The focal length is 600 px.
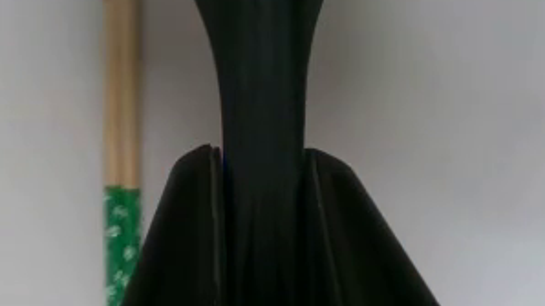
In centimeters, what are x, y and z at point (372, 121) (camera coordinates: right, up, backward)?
(3.9, 1.2, -24.3)

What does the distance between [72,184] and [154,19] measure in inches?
3.00

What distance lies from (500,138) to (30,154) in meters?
0.191

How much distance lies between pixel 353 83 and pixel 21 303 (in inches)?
6.51

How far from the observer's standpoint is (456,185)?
0.805 feet

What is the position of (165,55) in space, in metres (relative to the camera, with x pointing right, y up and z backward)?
(-0.043, 0.039, -0.239)

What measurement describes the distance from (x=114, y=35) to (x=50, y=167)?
62 mm

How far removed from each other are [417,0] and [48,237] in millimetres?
177

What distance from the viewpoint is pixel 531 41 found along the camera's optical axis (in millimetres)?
241

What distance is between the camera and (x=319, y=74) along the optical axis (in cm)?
23.9

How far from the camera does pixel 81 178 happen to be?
24.5 centimetres

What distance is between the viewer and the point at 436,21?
24.1 centimetres

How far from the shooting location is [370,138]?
0.797 feet

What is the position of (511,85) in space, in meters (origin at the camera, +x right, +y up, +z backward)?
(0.092, 0.026, -0.243)

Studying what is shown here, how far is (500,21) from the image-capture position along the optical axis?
9.50 inches

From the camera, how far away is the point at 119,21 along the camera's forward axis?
0.773 ft

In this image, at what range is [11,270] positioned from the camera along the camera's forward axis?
24.3cm

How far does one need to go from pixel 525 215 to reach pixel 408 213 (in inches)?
1.78
